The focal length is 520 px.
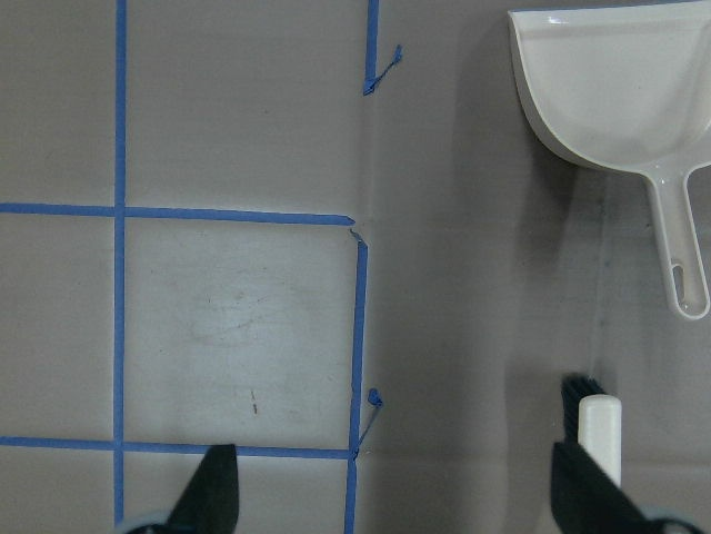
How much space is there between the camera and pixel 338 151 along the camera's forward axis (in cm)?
50.3

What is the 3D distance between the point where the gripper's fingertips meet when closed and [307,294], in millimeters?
362

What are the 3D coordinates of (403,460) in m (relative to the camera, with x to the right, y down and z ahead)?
(0.047, 0.196, 0.530)

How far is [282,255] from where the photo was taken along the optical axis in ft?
1.678

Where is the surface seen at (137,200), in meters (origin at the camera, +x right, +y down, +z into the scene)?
(-0.217, -0.067, 0.506)

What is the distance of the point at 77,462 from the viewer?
1.732ft

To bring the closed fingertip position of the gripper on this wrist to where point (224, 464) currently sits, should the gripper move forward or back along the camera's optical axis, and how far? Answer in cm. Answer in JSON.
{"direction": "back", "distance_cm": 2.8}

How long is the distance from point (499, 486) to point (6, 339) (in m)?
0.524

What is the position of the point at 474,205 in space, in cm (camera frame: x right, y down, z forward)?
(11.5, -6.3, 50.9)

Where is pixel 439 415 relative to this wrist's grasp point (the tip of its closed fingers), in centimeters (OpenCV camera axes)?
(7.0, 9.2, 36.6)

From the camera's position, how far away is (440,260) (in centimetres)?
51.3

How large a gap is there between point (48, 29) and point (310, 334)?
0.386 m

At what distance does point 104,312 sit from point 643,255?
1.776 feet

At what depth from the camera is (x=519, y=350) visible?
0.521 m

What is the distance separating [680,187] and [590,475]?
39.7 centimetres

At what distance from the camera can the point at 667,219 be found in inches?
17.03

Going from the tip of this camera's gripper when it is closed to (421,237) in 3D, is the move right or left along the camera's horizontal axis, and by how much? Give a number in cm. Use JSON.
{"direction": "right", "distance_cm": 5.0}

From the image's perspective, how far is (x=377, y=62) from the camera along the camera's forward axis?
49.5cm

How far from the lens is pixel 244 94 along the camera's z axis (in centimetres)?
49.7

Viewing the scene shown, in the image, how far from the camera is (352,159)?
0.504 m

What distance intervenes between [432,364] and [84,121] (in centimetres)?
41.6

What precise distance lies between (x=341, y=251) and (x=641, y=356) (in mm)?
322
